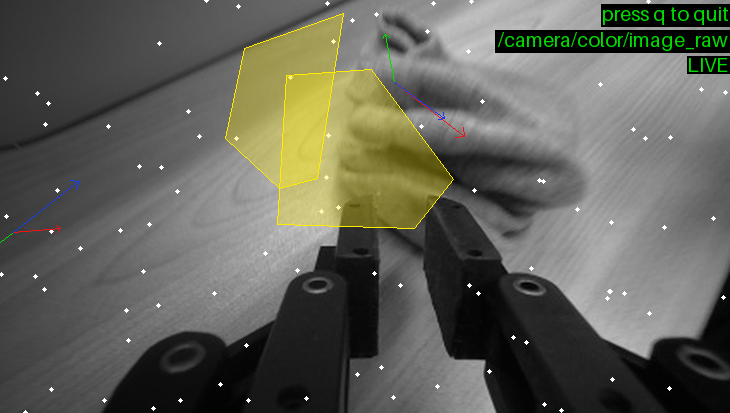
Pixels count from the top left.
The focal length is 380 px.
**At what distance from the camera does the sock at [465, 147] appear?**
9.6 cm

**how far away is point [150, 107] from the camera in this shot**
14.9 cm

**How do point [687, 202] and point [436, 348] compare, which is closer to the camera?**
Point [436, 348]

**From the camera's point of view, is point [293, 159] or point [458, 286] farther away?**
Point [293, 159]

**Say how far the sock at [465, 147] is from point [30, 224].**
13.5 cm

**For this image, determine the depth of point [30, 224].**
11.7 cm

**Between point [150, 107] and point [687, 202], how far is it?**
22.2 cm

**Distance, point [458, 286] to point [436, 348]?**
4.7 cm

